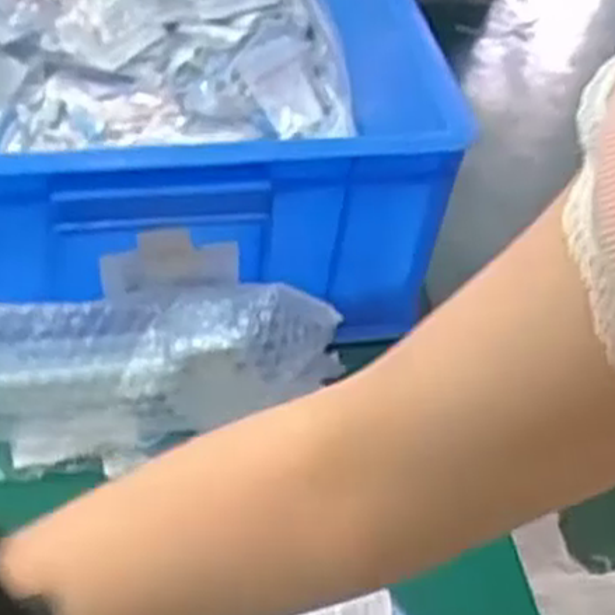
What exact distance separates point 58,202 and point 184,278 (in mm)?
107

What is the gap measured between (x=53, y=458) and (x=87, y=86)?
305 mm

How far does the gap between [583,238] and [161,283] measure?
390 mm

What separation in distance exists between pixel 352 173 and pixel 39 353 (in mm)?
194

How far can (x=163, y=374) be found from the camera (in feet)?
1.872

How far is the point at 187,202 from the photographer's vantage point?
1.791 ft

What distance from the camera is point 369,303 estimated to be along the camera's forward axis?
65.4cm

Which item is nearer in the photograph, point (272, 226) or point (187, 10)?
point (272, 226)

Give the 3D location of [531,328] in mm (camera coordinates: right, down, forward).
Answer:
(56, 5, 272)

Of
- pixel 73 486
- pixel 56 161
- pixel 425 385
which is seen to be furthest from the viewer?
pixel 73 486

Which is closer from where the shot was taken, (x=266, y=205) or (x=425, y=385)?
(x=425, y=385)

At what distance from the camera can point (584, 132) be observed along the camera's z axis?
0.257m

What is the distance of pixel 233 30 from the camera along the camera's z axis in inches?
30.62

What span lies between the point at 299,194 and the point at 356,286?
96 millimetres

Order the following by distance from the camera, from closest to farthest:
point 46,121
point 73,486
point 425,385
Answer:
point 425,385
point 73,486
point 46,121

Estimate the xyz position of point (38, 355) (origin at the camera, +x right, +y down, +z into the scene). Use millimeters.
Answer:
(-145, 26, 568)

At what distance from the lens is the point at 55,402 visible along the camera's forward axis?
1.866 ft

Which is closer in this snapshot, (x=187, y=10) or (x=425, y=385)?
(x=425, y=385)

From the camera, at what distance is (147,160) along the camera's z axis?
1.708ft

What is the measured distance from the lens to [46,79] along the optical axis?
753 millimetres

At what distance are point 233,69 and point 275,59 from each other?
0.106 ft

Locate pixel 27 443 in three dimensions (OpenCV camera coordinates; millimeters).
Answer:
(-153, 74, 575)

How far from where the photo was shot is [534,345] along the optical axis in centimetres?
27.3
